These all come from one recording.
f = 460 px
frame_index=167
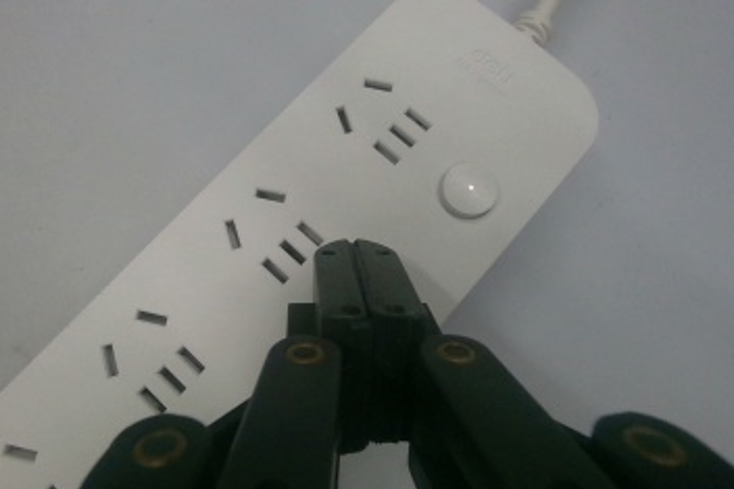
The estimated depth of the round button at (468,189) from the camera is 11.5 centimetres.
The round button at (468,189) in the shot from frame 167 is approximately 1.3 centimetres in width.
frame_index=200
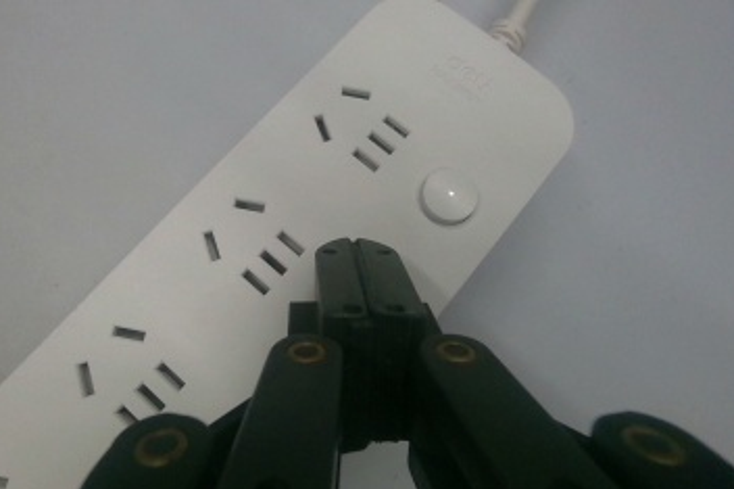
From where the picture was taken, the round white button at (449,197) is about 11.4 centimetres away.
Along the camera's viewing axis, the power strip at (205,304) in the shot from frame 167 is 11.1 centimetres out.
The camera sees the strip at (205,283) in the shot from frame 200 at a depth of 11.0 centimetres.
